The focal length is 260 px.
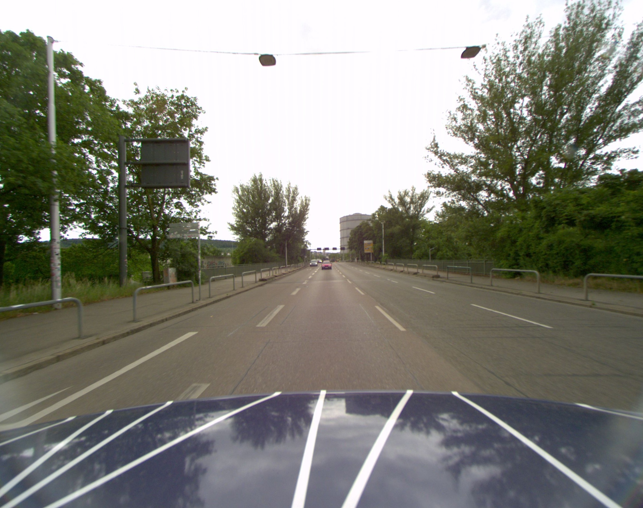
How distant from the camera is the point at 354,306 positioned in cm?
883

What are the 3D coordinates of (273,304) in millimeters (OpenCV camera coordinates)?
(-1895, 2023, 10086)

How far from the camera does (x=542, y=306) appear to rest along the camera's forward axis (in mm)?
8414

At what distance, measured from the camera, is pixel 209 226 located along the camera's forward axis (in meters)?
22.6

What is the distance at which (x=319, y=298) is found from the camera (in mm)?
11249

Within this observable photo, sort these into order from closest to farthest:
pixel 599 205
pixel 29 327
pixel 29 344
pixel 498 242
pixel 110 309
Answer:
1. pixel 29 344
2. pixel 29 327
3. pixel 110 309
4. pixel 599 205
5. pixel 498 242

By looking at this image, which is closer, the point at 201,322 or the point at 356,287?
the point at 201,322

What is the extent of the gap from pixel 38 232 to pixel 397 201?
58.4 m

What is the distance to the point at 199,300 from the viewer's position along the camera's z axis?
10.4 m

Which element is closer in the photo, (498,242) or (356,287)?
(356,287)

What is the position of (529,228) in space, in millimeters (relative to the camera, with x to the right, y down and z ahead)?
(12437, -1528, 15249)

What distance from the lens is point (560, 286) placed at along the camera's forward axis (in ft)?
39.3

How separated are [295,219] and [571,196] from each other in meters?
46.3

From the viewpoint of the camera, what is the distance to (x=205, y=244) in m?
19.9

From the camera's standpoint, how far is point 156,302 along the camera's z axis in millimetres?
10765

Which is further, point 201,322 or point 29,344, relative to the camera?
point 201,322

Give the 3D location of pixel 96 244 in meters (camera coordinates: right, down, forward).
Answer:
(-16.52, -0.67, 18.93)

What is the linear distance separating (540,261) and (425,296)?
9.15 m

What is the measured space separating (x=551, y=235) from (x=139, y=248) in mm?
27316

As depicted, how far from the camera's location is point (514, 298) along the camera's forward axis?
32.7ft

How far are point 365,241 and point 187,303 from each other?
6105 centimetres

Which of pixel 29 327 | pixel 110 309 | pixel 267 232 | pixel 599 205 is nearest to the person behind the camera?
pixel 29 327

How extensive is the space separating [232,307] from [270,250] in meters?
41.9
